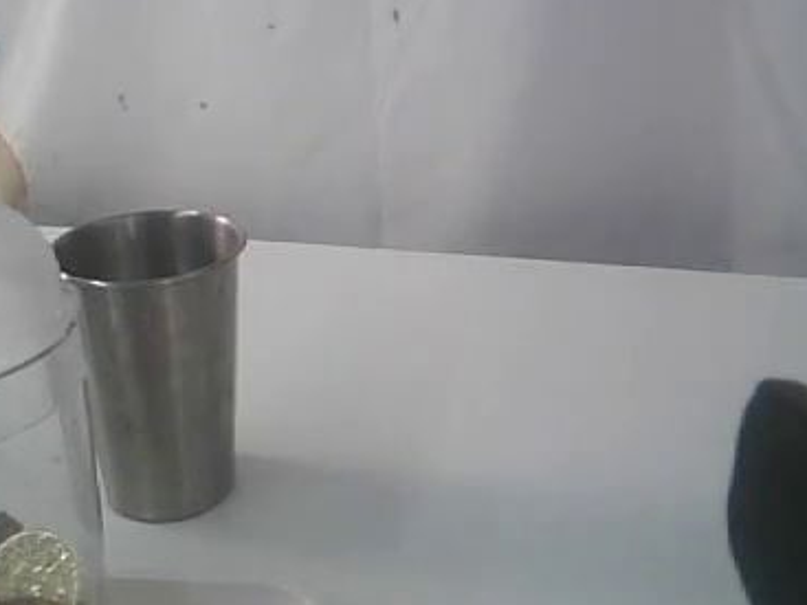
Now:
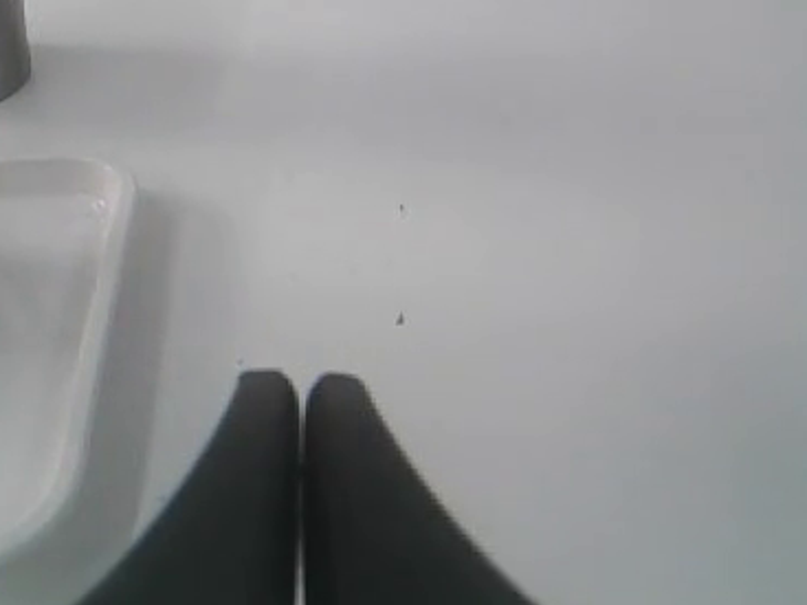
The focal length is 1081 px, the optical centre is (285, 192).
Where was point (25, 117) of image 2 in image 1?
[227, 531]
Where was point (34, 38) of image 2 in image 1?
[240, 448]
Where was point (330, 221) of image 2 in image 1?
out of view
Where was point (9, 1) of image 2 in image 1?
[225, 419]
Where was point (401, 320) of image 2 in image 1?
out of view
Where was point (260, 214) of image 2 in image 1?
out of view
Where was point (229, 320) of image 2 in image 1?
out of view
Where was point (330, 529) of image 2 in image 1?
on the gripper
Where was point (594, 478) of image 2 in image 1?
out of view
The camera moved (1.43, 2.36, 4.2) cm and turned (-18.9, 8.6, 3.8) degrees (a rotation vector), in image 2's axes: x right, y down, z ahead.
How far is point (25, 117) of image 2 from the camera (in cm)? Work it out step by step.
In image 1: (227, 531)
Lens distortion: small
Without the rotation = (227, 531) rotated by (18.9, -8.6, -3.8) degrees = (77, 174)
Shift in y = 174 - 117 = 57 px
Pixels from centre = 174 - 192 = -18 px
Depth = (focal length * move down - pixels from centre * move ahead) / shift = (1081 * 2.36 - (-18) * 4.2) / 57 = (2551.16 - (-75.6)) / 57 = 2626.76 / 57 = 46.1 cm
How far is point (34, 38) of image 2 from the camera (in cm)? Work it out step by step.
In image 1: (240, 448)
Lens distortion: small
Without the rotation = (240, 448) rotated by (18.9, -8.6, -3.8) degrees = (82, 95)
Shift in y = 95 - 38 = 57 px
Pixels from centre = 95 - 192 = -97 px
Depth = (focal length * move down - pixels from centre * move ahead) / shift = (1081 * 2.36 - (-97) * 4.2) / 57 = (2551.16 - (-407.4)) / 57 = 2958.56 / 57 = 51.9 cm
